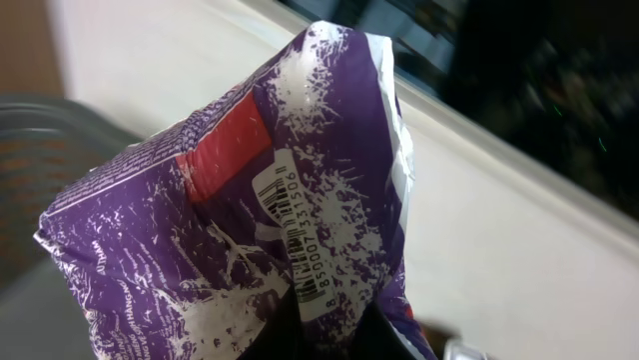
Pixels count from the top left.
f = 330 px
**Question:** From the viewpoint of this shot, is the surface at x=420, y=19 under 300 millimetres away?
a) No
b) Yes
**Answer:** a)

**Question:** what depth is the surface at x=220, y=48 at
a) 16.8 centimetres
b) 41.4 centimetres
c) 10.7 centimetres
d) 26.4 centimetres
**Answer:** b)

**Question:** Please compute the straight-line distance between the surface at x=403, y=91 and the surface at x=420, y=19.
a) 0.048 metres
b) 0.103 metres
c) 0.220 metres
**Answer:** b)

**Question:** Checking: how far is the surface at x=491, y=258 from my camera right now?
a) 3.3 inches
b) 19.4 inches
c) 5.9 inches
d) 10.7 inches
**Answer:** b)

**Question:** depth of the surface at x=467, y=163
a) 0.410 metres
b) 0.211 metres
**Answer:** a)

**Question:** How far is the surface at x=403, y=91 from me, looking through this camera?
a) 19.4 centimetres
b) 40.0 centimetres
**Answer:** b)

